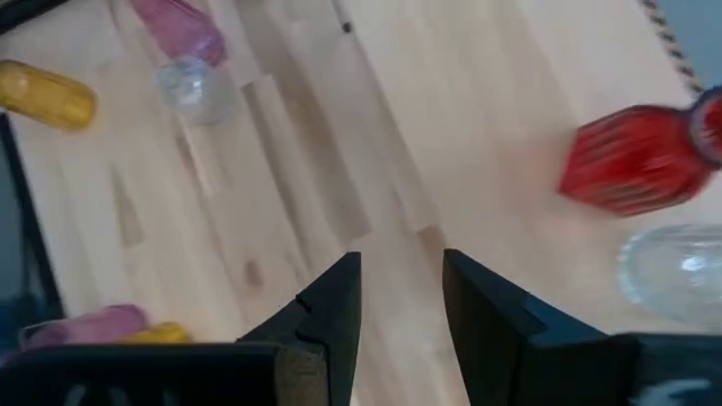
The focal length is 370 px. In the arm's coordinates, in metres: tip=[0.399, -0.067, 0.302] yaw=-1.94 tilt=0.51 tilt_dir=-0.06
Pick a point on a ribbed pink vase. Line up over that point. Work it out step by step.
Ribbed pink vase: pixel (186, 34)
Going straight down, the gripper lands at: (424, 254)
Gap right in the image ~ -0.269 m
Gap up in the image ~ 0.253 m
Image right, in the arm's axes = (cos(yaw), sin(yaw)) = (cos(-1.94), sin(-1.94)) = (-0.361, -0.933)
Image up, in the arm's axes = (-sin(yaw), cos(yaw)) = (0.933, -0.361)
Move = gap right * image right + gap up * image up = -0.269 * (-0.361, -0.933) + 0.253 * (0.933, -0.361) = (0.333, 0.160) m
Target = tip + move = (0.399, -0.067) + (0.333, 0.160) = (0.732, 0.093) m
Distance to move = sqrt(0.333**2 + 0.160**2) = 0.369 m
Already lined up (within 0.02 m)? 0.369 >= 0.02, so no
